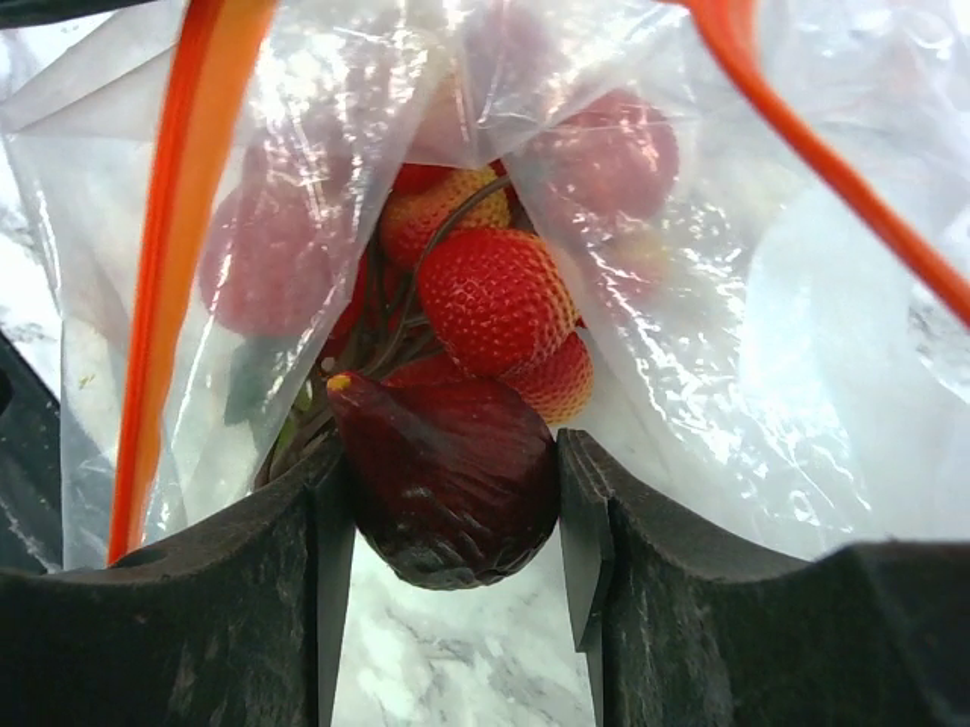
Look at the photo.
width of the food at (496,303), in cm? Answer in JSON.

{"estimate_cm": 3.8}

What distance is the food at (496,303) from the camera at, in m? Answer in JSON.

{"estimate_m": 0.155}

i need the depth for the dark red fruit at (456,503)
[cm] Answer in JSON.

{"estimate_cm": 11.5}

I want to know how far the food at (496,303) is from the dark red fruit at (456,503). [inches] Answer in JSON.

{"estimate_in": 2.3}

